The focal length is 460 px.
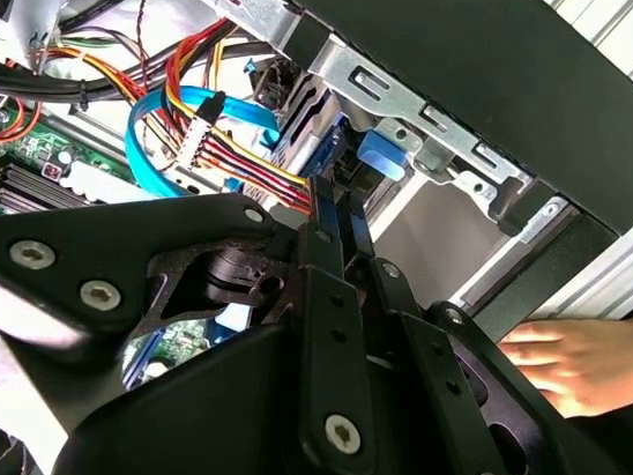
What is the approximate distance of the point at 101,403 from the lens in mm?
68

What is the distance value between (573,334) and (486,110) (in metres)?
0.340

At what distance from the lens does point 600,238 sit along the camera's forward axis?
161 mm

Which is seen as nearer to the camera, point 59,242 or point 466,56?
point 59,242

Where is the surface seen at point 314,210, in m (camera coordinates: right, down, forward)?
(-0.001, -0.008, 0.135)

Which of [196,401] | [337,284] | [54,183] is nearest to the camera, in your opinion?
[196,401]

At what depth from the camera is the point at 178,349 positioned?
38.6 cm

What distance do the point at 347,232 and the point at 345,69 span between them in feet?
0.155

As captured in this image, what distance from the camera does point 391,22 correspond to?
12.1cm

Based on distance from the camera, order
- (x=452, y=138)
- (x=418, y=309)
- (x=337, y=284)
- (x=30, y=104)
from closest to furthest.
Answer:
(x=337, y=284), (x=418, y=309), (x=452, y=138), (x=30, y=104)

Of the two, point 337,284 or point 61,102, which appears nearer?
point 337,284

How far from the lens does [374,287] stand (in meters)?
0.117

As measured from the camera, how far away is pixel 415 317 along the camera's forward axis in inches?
4.09

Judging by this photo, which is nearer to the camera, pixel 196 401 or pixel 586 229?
pixel 196 401

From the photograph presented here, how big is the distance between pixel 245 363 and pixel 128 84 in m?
0.187

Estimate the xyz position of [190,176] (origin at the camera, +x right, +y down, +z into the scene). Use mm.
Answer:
(-88, -42, 313)

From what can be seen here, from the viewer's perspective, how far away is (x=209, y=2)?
4.67 inches

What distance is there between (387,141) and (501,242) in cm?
5.8

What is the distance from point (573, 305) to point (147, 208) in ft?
1.381

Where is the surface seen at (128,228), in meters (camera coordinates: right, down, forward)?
(-0.035, -0.002, 0.085)

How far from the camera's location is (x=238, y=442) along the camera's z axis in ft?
0.211

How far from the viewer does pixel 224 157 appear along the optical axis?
0.152m

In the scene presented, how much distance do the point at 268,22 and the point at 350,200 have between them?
6.0cm
